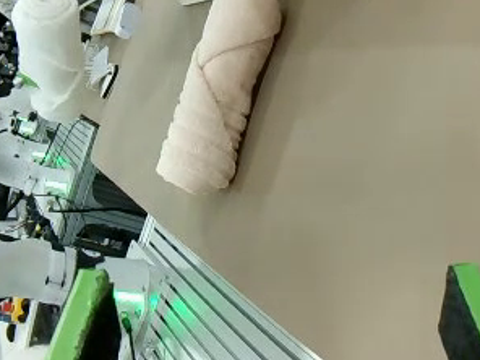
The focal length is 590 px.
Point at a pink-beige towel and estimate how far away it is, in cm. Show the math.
Position in the image: (218, 93)
Edges: (185, 77), (254, 100)
Span in the image = sqrt((254 - 185)**2 + (100 - 77)**2) = 73 px
Physical span ~ 7.4 cm
Distance from the camera = focal length * physical span / span in the image = 590 * 7.4 / 73 = 59.8 cm
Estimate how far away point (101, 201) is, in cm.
206.8
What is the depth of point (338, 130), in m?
0.47
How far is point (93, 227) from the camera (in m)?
2.04
